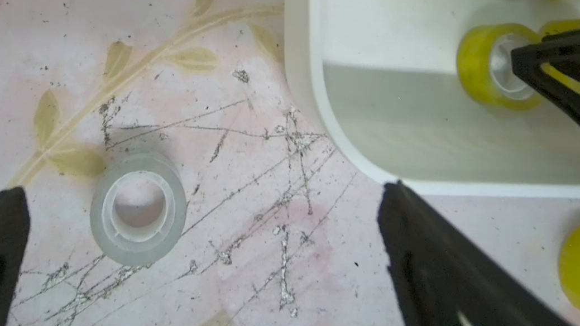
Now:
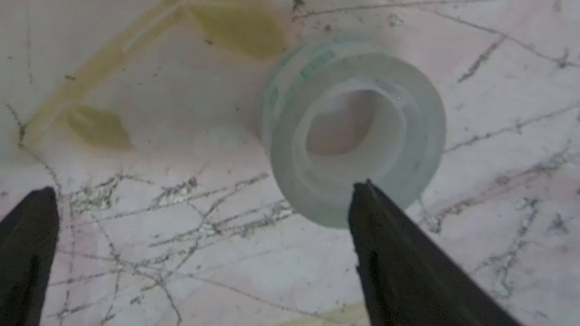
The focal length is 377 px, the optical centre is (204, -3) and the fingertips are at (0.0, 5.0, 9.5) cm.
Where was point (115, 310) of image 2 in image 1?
out of view
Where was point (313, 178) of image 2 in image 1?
[122, 239]
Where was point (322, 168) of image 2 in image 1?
[136, 234]
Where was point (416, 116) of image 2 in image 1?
[168, 189]
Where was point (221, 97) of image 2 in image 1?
[74, 205]
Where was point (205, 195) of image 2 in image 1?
[75, 273]
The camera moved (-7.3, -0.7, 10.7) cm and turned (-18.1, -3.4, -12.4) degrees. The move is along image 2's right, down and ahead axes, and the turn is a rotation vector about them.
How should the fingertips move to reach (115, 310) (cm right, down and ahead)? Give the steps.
Match in image 1: out of view, so can't triangulate
Depth by eye ≈ 12.0 cm
Right of the camera ≈ -2.8 cm
Down from the camera ≈ 9.4 cm
From the fingertips = (right, down, depth) - fingertips = (-2.8, 9.4, 12.0) - (0.0, 5.0, 9.5) = (-2.8, 4.4, 2.5) cm
Between the fingers? no
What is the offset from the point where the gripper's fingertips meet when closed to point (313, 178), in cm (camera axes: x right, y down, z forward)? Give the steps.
Match in image 1: (122, 239)
Lens distortion: small
With the camera's turn undone = (122, 239) rotated by (18.1, 3.4, 12.4) degrees = (122, 77)
Disparity in x = 122 - 313 = -191 px
Pixels from centre = 122 - 204 = -82 px
Depth = (focal length · move right - pixels from centre · move ahead) / disparity = (377 · (-7.3) - (-82) · 10.7) / (-191) = (-2752.1 - (-877.4)) / (-191) = -1874.7 / (-191) = 9.8 cm
Right of the camera ≈ 2.8 cm
Down from the camera ≈ 4.4 cm
From the fingertips = (right, down, depth) - fingertips = (2.8, 4.4, 9.8) - (0.0, 5.0, 9.5) = (2.8, -0.6, 0.3) cm
Between the fingers? maybe
